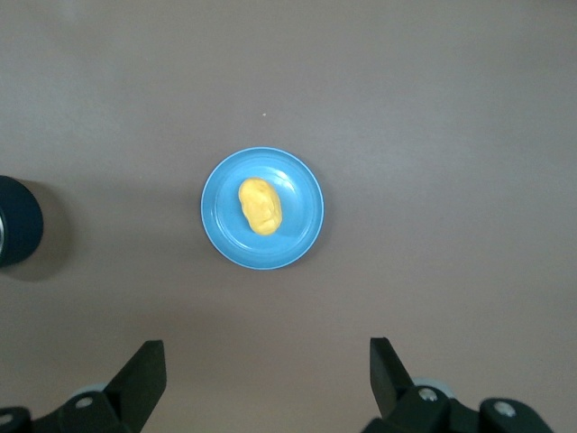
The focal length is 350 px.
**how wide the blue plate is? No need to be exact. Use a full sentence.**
The physical width of the blue plate comes out to 8 inches.

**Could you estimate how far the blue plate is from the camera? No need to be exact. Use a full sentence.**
The z-distance from the camera to the blue plate is 23 inches.

